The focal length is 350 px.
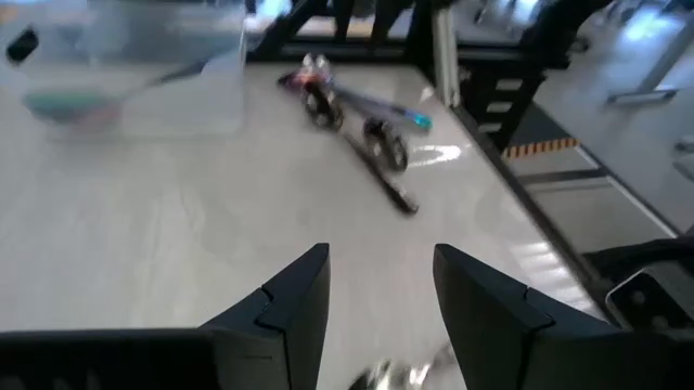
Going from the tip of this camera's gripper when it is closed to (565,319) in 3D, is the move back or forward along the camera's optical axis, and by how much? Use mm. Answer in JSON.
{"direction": "back", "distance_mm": 48}

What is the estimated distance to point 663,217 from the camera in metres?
1.644

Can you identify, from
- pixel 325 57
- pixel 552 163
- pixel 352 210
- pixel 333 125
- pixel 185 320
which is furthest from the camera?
pixel 552 163

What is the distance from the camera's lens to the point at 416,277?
267 millimetres

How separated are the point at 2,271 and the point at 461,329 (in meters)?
0.290

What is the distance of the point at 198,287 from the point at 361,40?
0.443 meters

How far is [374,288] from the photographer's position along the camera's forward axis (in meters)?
0.256

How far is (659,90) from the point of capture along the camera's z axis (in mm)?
2647

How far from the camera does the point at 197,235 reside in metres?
0.268

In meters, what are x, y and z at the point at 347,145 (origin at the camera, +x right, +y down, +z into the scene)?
(-0.003, -0.056, 0.374)

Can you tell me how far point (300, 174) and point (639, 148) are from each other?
8.078ft

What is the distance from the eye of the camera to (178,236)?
0.264 m

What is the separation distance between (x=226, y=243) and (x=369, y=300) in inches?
4.56

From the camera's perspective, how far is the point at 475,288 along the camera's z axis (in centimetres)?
7.8

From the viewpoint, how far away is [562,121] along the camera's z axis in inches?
86.72

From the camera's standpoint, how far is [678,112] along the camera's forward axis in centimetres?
246.6

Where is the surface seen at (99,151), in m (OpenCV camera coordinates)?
(-0.229, -0.043, 0.317)

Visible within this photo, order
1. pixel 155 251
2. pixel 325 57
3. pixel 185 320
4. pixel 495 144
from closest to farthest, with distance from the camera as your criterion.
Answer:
pixel 185 320
pixel 155 251
pixel 325 57
pixel 495 144

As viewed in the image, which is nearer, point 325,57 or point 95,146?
point 95,146

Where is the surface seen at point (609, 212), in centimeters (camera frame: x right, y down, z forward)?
(122.2, 6.8, 163.7)

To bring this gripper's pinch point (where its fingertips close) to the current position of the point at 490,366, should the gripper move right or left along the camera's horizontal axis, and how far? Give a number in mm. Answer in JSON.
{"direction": "right", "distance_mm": 19}

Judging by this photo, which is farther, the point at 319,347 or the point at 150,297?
the point at 150,297

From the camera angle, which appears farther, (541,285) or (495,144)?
(495,144)

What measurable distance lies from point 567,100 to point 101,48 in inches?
109.66

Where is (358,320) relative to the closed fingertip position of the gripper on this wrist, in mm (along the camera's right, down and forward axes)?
(-5, 63, 128)

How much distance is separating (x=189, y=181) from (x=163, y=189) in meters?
0.021

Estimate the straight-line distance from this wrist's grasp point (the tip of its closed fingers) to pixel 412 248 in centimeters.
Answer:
18.4
